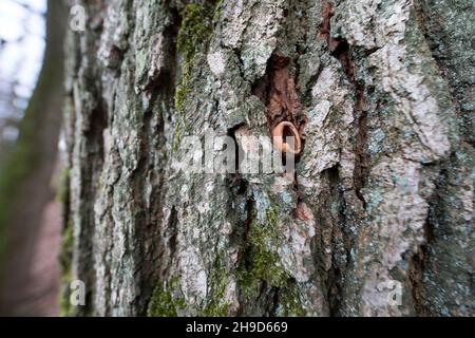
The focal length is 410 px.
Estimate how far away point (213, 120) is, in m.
0.204
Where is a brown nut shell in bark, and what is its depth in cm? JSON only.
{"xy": [285, 133], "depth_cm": 20.1}
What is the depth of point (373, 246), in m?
0.178
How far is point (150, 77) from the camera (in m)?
0.226
